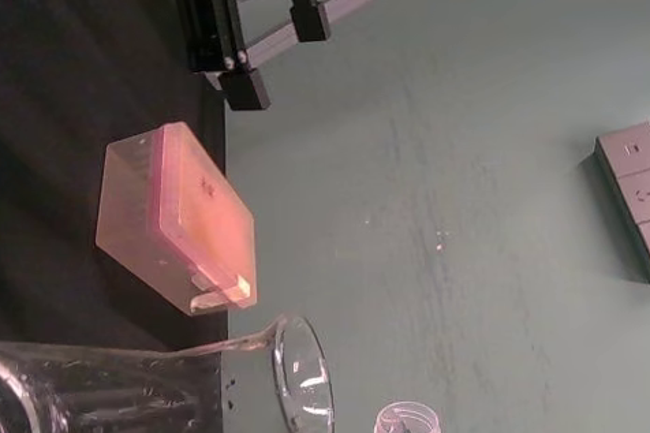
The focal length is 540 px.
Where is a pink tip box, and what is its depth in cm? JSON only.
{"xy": [176, 224], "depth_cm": 31.7}
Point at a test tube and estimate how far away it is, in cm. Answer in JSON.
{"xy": [406, 426], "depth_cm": 14.8}
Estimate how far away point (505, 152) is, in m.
0.94
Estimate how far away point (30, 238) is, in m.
0.27
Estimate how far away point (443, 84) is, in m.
1.03
